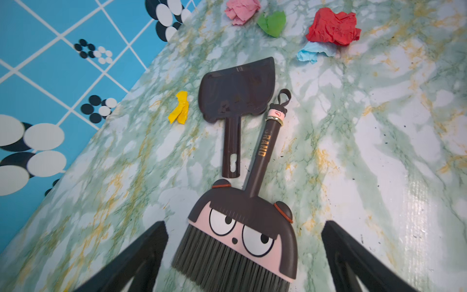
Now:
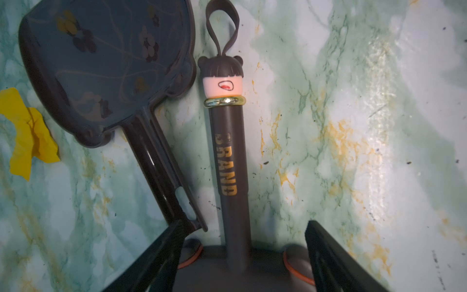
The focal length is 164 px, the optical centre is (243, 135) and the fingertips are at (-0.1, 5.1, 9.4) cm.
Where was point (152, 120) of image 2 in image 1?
[239, 120]
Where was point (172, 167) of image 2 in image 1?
[238, 141]
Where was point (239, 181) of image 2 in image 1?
[268, 151]
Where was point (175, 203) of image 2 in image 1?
[229, 159]
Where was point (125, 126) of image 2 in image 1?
[227, 119]
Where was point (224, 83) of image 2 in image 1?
[277, 112]
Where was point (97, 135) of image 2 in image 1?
[212, 117]
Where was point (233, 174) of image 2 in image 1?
[266, 147]
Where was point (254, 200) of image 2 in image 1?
[269, 173]
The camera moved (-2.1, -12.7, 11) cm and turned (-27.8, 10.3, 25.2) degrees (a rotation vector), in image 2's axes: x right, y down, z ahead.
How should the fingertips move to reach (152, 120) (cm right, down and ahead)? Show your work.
Match in image 1: (239, 120)
Lens distortion: small
With the camera's turn undone = (239, 120) rotated by (27.8, -10.3, -25.2) degrees = (179, 41)
Parallax in y = 41 − 120 = -79 px
Pixels from centre = 41 − 135 = -94 px
Depth = (focal length × move down − pixels from centre × move ahead) / parallax = (164 × (-12.7) − (-94) × 11) / (-79) = (-2082.8 − (-1034)) / (-79) = -1048.8 / (-79) = 13.3 cm
Right of the camera = (x − centre x) × depth / focal length = (152 − 243) × 13.3 / 164 = -7.4 cm
Down from the camera = (y − centre y) × depth / focal length = (120 − 135) × 13.3 / 164 = -1.2 cm
From the fingertips = (right, down, depth) − fingertips = (-7.4, -1.2, 13.3) − (-0.1, 5.1, 9.4) = (-7.3, -6.3, 3.9) cm
Would closing now pinch that exact spot? no
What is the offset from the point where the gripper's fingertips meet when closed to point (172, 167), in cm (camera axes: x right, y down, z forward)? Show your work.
Match in image 1: (238, 141)
Lens distortion: small
With the camera's turn undone = (238, 141) rotated by (27.8, -10.3, -25.2) degrees = (191, 67)
Parallax in y = 67 − 167 = -100 px
Pixels from centre = 67 − 135 = -68 px
Depth = (focal length × move down − pixels from centre × move ahead) / parallax = (164 × (-12.7) − (-68) × 11) / (-100) = (-2082.8 − (-748)) / (-100) = -1334.8 / (-100) = 13.3 cm
Right of the camera ≈ -5.8 cm
Down from the camera ≈ 2.4 cm
From the fingertips = (right, down, depth) − fingertips = (-5.8, 2.4, 13.3) − (-0.1, 5.1, 9.4) = (-5.7, -2.7, 3.9) cm
Would closing now pinch that exact spot? no
